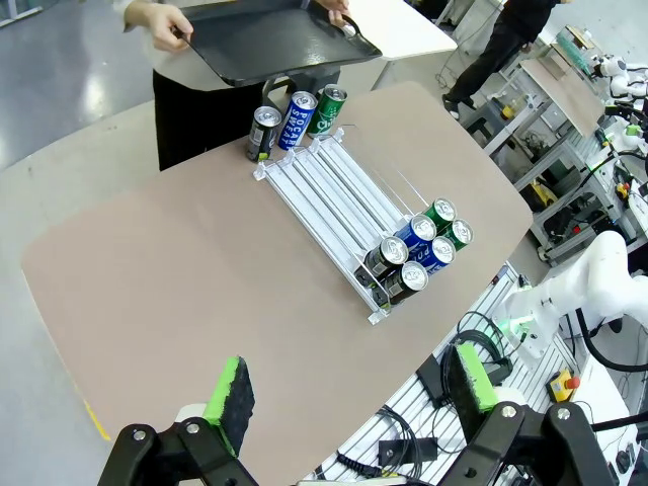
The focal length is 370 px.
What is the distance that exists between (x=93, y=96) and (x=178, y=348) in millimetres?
1897

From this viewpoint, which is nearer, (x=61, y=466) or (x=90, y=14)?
(x=61, y=466)

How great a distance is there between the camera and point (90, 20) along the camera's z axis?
1938 millimetres

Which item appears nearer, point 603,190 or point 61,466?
point 61,466

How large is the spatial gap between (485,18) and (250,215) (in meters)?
4.271

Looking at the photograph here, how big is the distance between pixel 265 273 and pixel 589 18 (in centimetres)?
467.3

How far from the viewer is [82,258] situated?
0.533 metres

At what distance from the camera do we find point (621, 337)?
237.0 cm

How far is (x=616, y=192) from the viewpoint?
69.91 inches

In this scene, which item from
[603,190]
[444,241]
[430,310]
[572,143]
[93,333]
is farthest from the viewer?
[572,143]

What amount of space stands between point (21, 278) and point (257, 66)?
140.3 centimetres

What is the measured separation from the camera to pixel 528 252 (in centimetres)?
240.7

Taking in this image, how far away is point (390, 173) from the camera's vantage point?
856 mm

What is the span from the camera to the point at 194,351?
543 millimetres

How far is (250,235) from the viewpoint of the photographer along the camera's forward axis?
662 mm

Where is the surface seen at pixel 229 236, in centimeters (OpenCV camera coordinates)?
(-16.9, -1.9, 64.6)

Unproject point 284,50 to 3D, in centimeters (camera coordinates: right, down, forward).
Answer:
(-7.5, -37.6, 63.0)

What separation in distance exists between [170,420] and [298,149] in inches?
23.29

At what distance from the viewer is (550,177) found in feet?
8.534

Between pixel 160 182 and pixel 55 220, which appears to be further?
pixel 55 220

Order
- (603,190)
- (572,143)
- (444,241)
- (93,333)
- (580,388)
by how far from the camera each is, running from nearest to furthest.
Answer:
(93,333), (444,241), (580,388), (603,190), (572,143)

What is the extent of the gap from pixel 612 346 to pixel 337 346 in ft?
9.610

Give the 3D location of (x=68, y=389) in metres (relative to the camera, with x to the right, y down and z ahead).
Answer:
(-0.990, 0.553, 1.105)
